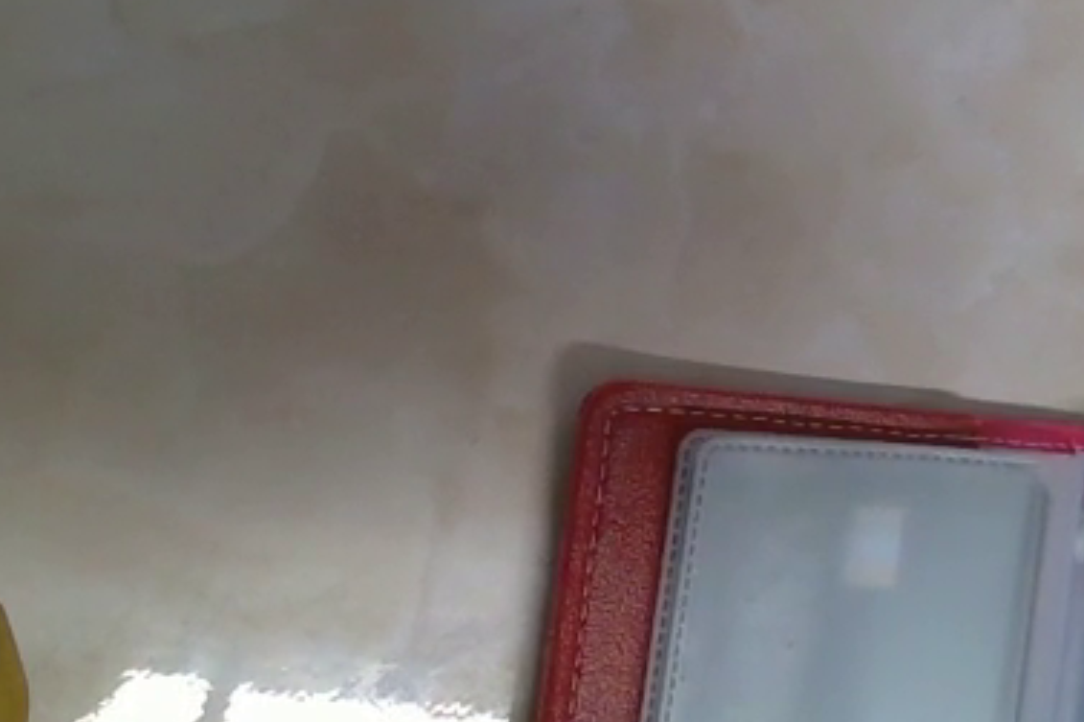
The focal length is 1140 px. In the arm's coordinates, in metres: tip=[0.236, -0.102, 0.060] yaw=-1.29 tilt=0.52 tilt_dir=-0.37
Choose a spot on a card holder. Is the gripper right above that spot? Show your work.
Card holder: at (967, 674)
Where the gripper would land: (451, 508)
Offset right in the picture ≈ 0.075 m
Offset up in the picture ≈ -0.031 m
Picture right, in the arm's axes = (cos(yaw), sin(yaw)) = (cos(-1.29), sin(-1.29)) = (0.277, -0.961)
Picture up, in the arm's axes = (-sin(yaw), cos(yaw)) = (0.961, 0.277)
Move = offset right × picture right + offset up × picture up = 0.075 × (0.277, -0.961) + (-0.031) × (0.961, 0.277) = (-0.009, -0.081) m
New position = tip + move = (0.236, -0.102) + (-0.009, -0.081) = (0.227, -0.183) m
Distance to move = √((-0.009)² + (-0.081)²) = 0.081 m
Lined up (within 0.02 m)? 0.081 ≥ 0.02, so no
